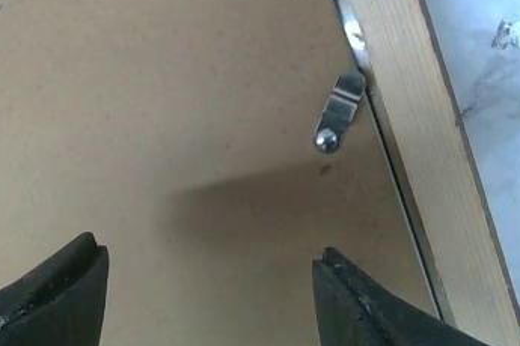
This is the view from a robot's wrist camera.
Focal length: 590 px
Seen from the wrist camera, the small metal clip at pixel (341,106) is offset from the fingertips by 3.4 centimeters right.
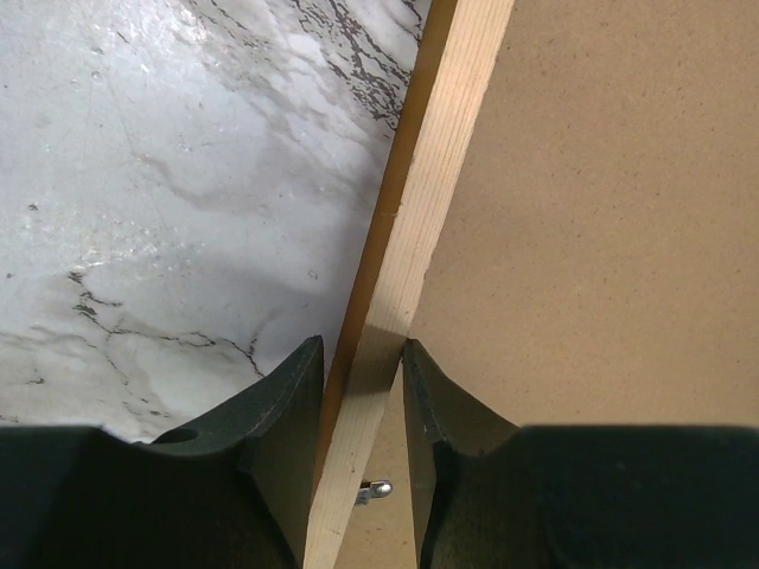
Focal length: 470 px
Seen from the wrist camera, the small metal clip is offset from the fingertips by 0.5 centimeters right.
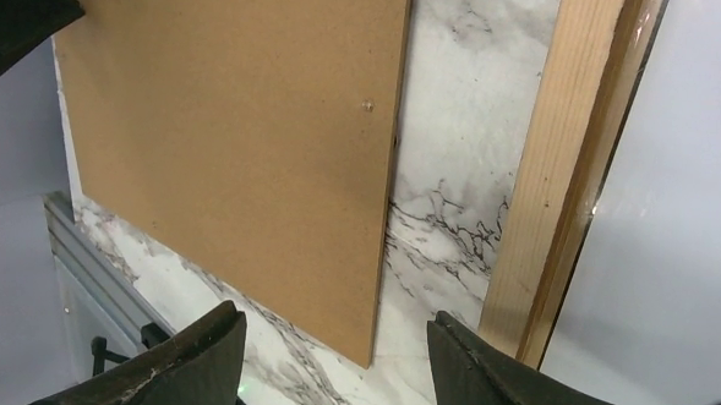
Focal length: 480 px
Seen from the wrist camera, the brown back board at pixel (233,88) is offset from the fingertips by 5.2 centimeters left.
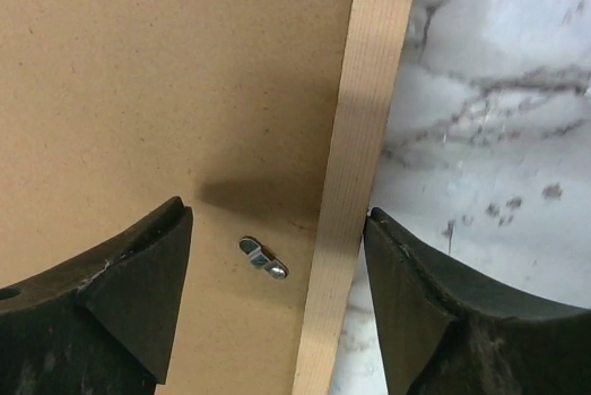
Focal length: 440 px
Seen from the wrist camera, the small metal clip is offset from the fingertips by 0.5 centimeters left.
